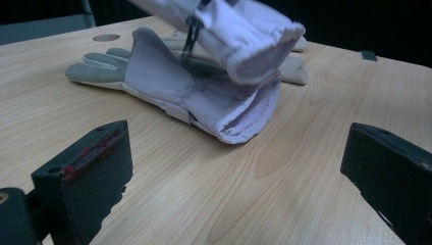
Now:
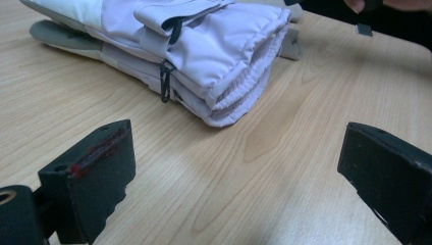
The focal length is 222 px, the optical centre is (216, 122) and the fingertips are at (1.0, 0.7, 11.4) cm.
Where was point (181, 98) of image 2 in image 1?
[196, 118]
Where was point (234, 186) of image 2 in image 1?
[248, 199]
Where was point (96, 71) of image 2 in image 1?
[119, 101]
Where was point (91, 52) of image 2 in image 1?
[115, 84]
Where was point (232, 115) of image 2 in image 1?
[244, 135]
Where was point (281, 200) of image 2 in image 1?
[294, 213]
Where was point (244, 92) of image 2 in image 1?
[255, 113]
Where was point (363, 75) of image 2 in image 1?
[370, 95]
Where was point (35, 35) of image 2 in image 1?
[69, 75]
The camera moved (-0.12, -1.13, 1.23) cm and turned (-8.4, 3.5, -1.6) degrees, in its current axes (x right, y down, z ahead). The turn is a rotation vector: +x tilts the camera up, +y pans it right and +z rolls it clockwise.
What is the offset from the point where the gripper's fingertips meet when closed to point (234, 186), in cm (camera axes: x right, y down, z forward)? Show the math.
Same point in image 1: (248, 199)
Lens distortion: small
With the camera's turn undone = (248, 199) rotated by (8.4, -3.5, 1.6) degrees = (232, 164)
Disparity in y = 164 − 186 = -22 px
Pixels from centre = 164 − 122 = 42 px
Depth = (focal length × move down − pixels from centre × move ahead) / disparity = (222 × (-1.13) − 42 × 1.23) / (-22) = (-250.86 − 51.66) / (-22) = -302.52 / (-22) = 13.8 cm
Right of the camera = (x − centre x) × depth / focal length = (234 − 216) × 13.8 / 222 = 1.1 cm
Down from the camera = (y − centre y) × depth / focal length = (186 − 122) × 13.8 / 222 = 4.0 cm
Offset = (right, down, depth) − fingertips = (1.1, 4.0, 13.8) − (1.0, 0.7, 11.4) = (0.1, 3.3, 2.4) cm
Would the fingertips close on that exact spot? no
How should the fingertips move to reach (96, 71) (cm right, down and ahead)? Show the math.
Same point in image 1: (119, 101)
Lens distortion: small
With the camera's turn undone = (119, 101) rotated by (8.4, -3.5, 1.6) degrees = (101, 63)
Disparity in y = 63 − 71 = -8 px, too small to triangulate
Depth ≈ 21.5 cm
Right of the camera = (x − centre x) × depth / focal length = (96 − 216) × 21.5 / 222 = -11.6 cm
Down from the camera = (y − centre y) × depth / focal length = (71 − 122) × 21.5 / 222 = -4.9 cm
Offset = (right, down, depth) − fingertips = (-11.6, -4.9, 21.5) − (1.0, 0.7, 11.4) = (-12.6, -5.6, 10.1) cm
Would the fingertips close on that exact spot? no
